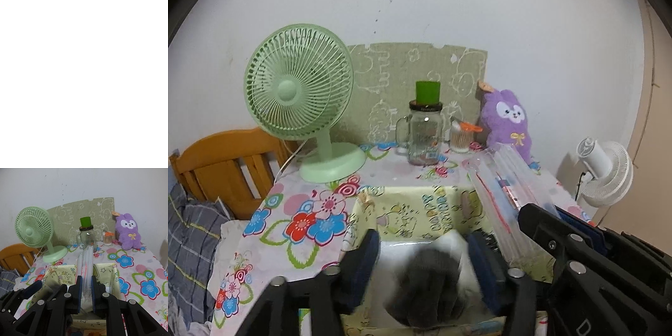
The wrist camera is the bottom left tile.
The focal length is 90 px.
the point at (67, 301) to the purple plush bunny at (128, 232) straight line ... 0.440m
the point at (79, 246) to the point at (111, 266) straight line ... 0.362m
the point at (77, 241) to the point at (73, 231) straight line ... 0.067m
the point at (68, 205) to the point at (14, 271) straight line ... 0.912m
